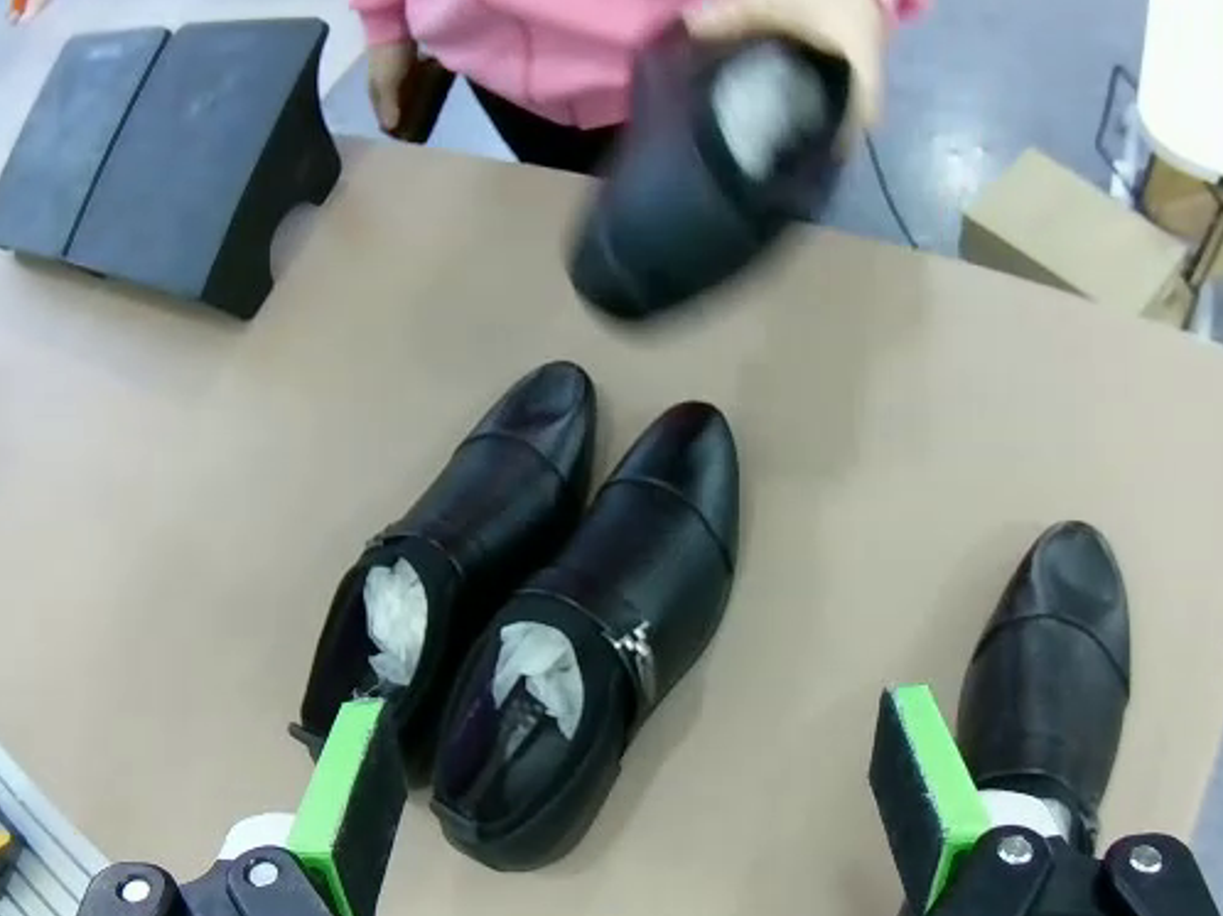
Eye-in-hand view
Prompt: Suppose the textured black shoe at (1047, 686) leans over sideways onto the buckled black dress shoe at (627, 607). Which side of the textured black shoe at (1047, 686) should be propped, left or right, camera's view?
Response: left

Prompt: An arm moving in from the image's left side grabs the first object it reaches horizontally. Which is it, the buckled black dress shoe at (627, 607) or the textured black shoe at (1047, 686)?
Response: the buckled black dress shoe

